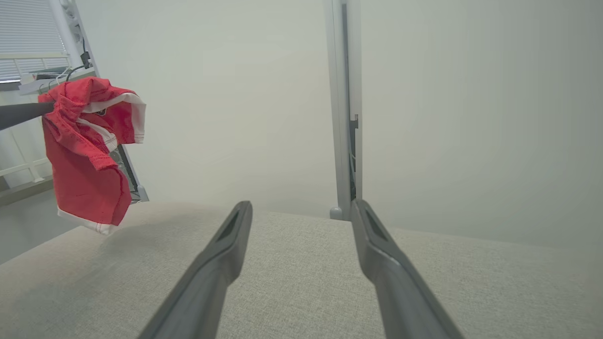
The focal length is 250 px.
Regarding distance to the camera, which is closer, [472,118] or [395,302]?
[395,302]

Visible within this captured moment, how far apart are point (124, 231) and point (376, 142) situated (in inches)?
21.83

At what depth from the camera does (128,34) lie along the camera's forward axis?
31.42 inches

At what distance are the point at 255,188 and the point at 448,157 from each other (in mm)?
537

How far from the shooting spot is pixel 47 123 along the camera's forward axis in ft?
0.94

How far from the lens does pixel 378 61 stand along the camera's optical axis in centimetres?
53.7

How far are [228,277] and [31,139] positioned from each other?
279.9 centimetres

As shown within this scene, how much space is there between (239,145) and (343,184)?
34.1cm

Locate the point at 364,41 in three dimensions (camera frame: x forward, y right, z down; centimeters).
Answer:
(53.5, 13.2, -27.1)

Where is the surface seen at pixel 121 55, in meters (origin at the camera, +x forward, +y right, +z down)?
(0.845, -0.618, -0.392)

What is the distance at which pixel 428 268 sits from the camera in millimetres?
271

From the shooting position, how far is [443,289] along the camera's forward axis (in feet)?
0.78

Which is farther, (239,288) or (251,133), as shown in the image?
(251,133)

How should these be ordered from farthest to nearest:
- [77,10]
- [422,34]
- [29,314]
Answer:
[77,10] → [422,34] → [29,314]

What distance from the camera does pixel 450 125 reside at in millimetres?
512

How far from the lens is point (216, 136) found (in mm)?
790

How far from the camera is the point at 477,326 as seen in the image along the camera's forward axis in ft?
0.64

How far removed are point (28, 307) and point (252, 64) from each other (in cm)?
62.0

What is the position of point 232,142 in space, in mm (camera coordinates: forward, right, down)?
(771, -215, -82)

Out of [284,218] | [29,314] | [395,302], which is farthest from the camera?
[284,218]

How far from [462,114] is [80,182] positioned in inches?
25.66

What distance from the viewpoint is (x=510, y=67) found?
0.44 m

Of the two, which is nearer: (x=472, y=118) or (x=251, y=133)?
(x=472, y=118)
